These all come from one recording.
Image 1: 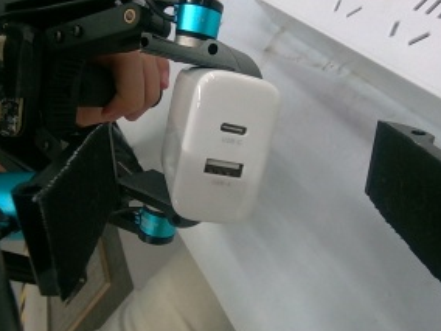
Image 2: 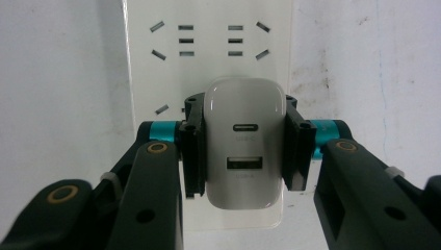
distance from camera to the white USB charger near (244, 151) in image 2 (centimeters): 7.6
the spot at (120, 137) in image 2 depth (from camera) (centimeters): 15.4
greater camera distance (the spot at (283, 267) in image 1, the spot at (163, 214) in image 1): spot at (283, 267) in image 1
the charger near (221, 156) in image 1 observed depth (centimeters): 10.3
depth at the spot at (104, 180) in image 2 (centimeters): 6.4
